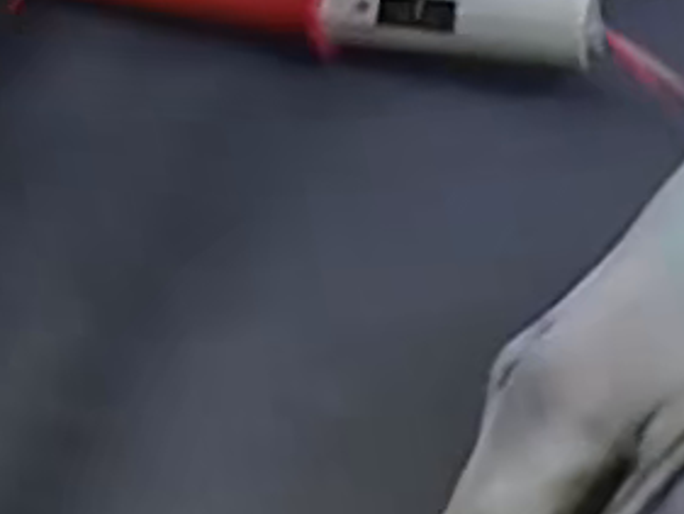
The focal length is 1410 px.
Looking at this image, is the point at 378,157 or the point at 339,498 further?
the point at 378,157

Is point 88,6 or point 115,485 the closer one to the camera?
point 115,485

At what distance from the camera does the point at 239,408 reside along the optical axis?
17.39 inches

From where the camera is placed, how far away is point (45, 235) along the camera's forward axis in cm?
51.1

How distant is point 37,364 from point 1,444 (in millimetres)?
33

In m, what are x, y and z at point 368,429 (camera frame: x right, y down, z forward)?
(0.008, 0.053, 0.436)

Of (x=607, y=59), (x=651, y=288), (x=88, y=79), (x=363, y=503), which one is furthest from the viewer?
(x=88, y=79)

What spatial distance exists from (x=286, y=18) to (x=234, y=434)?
196mm

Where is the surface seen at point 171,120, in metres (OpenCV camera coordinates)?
(-0.067, -0.054, 0.557)

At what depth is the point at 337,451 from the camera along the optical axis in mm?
432

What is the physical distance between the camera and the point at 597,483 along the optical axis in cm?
28.4

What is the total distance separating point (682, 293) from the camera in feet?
0.916

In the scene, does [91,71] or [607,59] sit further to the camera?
[91,71]

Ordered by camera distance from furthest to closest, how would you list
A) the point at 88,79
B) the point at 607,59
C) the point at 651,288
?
the point at 88,79
the point at 607,59
the point at 651,288

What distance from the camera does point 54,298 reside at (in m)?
0.492

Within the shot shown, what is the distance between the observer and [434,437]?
1.423ft

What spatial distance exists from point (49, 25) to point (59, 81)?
3.9cm

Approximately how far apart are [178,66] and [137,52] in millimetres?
21

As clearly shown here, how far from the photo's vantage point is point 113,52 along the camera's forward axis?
1.943 ft

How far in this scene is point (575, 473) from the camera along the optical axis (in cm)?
28.4

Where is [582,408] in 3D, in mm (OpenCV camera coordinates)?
(48, 30, 281)

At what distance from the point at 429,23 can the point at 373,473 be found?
0.191 m
